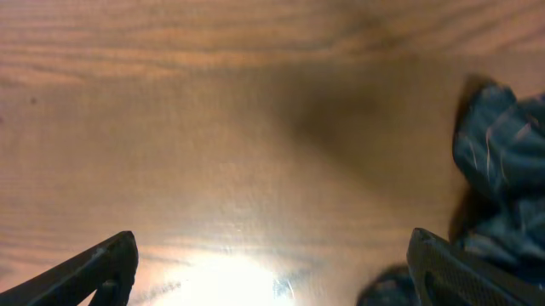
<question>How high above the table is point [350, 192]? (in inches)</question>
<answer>Its height is 0 inches.</answer>
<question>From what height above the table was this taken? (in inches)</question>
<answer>The camera is at 10 inches.</answer>
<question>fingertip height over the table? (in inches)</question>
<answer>I'd estimate 6 inches.</answer>
